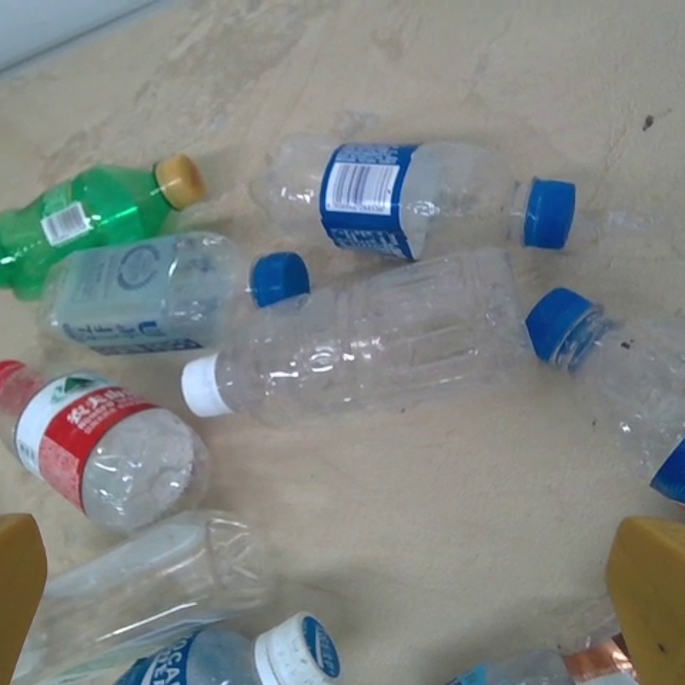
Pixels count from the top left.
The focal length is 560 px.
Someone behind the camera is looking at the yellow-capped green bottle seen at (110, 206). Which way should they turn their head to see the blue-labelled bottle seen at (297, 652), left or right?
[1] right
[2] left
1
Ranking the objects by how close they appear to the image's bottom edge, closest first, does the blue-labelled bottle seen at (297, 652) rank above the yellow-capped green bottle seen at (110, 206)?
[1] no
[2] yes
2
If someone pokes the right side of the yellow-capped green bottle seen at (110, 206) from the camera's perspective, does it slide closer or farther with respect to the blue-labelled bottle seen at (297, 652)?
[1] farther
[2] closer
1
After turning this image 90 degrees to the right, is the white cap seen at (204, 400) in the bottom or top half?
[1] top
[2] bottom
1
